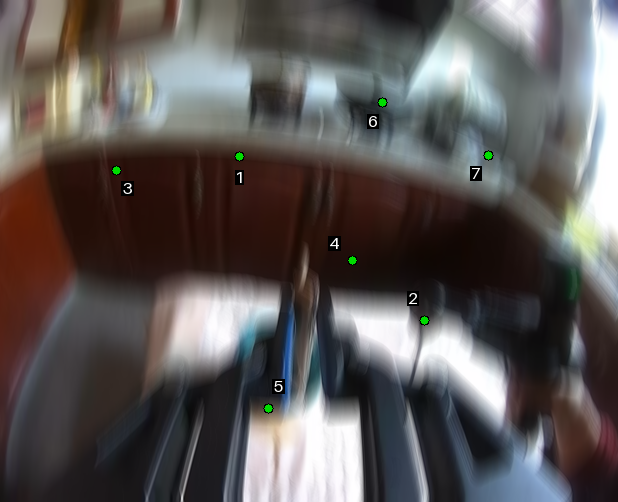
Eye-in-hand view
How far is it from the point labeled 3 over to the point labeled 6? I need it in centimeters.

99.8 centimeters

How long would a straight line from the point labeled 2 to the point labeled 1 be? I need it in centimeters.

70.5 centimeters

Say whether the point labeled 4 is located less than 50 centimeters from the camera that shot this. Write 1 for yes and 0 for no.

0

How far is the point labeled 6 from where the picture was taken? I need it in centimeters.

77.8 centimeters

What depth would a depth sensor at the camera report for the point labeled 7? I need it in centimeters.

120.6 centimeters

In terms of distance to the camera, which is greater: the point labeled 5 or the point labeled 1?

The point labeled 1

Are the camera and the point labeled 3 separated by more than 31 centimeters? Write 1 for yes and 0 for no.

1

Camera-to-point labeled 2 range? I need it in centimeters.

24.0 centimeters

